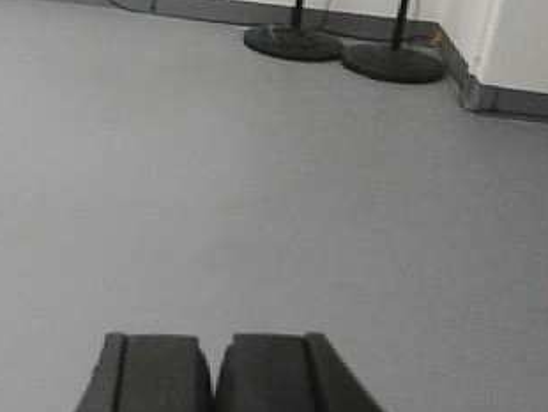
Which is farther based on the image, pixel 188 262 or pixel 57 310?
pixel 188 262

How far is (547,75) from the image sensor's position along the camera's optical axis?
2981 millimetres

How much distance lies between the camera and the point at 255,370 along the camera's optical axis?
0.124 m

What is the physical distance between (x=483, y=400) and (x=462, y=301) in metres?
0.331

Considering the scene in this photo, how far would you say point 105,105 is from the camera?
2.671m

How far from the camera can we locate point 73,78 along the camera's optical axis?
2853 mm

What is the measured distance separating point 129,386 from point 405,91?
3092 mm

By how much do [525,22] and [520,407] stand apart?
162.9 cm

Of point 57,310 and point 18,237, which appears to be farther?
point 18,237

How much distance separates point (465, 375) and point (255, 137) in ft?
3.681

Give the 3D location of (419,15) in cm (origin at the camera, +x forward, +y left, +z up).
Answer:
(361.2, -59.5, 78.2)

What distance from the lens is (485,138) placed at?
283.1cm

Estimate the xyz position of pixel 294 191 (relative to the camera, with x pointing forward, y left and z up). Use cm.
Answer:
(231.0, -5.4, 3.7)

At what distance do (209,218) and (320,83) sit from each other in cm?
113.5

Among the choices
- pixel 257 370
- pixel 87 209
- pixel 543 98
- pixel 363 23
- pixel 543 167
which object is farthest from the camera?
pixel 363 23

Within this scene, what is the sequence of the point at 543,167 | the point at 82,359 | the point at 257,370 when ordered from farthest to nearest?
1. the point at 543,167
2. the point at 82,359
3. the point at 257,370

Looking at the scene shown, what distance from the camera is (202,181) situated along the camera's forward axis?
7.555 ft

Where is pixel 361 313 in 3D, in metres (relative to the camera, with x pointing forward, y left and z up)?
(1.848, -0.180, -0.223)

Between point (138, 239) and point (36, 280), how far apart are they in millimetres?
284

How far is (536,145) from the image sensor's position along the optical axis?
2820mm

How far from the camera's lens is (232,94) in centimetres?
290.7

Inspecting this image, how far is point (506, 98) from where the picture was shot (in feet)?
9.901
